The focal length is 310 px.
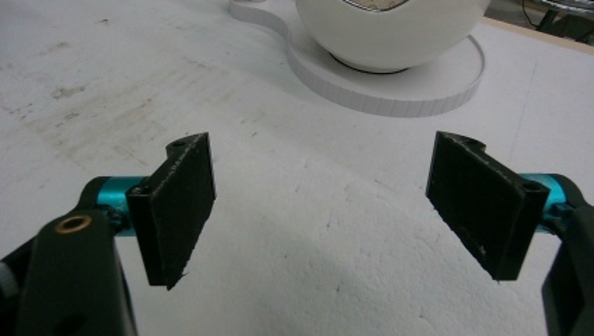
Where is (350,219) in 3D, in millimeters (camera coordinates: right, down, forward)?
(29, 27, 162)

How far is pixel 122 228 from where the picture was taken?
0.255 ft

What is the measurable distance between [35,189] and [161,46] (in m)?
0.157

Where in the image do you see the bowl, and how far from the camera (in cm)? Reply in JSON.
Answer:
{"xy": [388, 32], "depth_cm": 18.1}

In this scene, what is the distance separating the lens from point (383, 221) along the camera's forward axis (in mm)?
162

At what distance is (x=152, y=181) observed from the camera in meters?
0.077

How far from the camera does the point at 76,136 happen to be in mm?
193

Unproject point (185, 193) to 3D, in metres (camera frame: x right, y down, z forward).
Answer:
(-0.032, 0.008, 0.087)

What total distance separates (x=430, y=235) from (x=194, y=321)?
0.120 meters

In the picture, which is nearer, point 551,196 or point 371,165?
point 551,196

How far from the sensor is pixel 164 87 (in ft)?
0.751

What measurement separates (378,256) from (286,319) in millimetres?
53

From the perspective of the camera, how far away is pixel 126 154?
0.185 metres

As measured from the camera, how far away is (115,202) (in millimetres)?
79

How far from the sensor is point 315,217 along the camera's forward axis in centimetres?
16.2

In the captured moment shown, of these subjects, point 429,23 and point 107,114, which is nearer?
point 429,23

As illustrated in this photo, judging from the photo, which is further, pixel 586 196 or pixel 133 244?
pixel 586 196

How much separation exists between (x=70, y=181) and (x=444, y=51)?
243 millimetres
